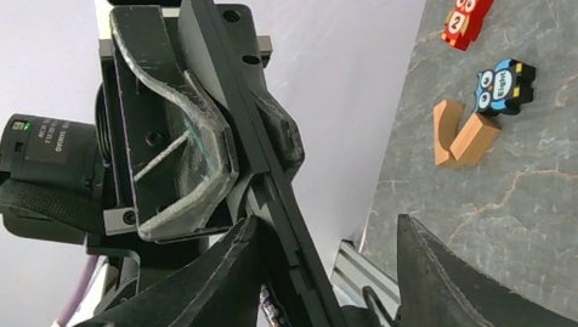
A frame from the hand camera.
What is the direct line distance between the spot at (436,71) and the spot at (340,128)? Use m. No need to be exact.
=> 0.17 m.
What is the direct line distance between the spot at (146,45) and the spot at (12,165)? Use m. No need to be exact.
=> 0.11 m.
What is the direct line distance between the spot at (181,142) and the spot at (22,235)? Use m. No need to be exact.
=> 0.18 m.
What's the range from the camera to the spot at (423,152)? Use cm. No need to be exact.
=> 65 cm.
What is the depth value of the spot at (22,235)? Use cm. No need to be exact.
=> 32 cm.
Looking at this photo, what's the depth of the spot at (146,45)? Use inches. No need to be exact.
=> 9 in.
